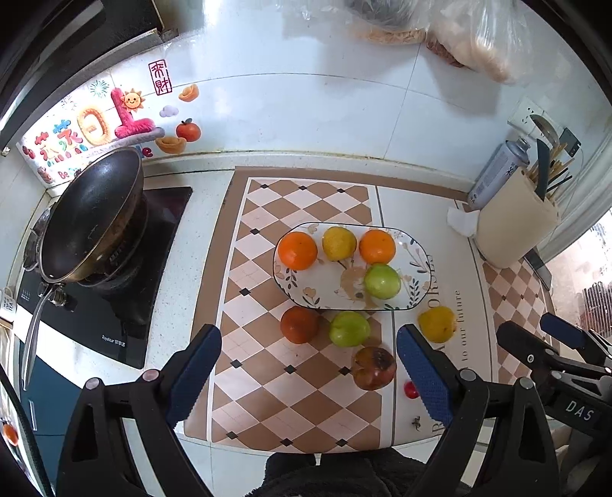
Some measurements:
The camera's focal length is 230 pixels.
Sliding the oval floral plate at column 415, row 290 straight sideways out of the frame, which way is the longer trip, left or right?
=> left
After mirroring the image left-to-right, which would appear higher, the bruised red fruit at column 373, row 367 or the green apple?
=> the green apple
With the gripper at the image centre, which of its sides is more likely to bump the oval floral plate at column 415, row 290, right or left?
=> right
